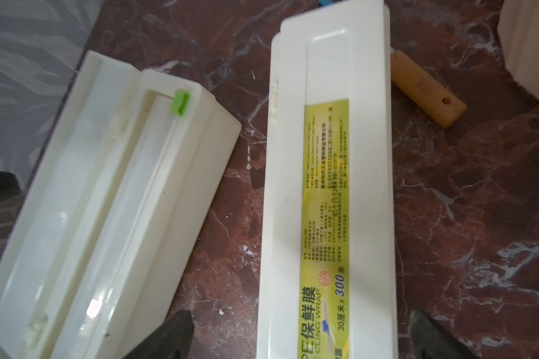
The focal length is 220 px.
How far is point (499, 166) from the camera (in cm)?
18.6
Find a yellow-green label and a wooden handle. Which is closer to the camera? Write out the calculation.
Yellow-green label: pixel (323, 308), depth: about 13.0 cm
Wooden handle: pixel (415, 82), depth: about 19.6 cm
Depths: 13.0 < 19.6
Answer: yellow-green label
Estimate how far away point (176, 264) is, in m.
0.252
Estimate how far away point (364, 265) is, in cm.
12.5
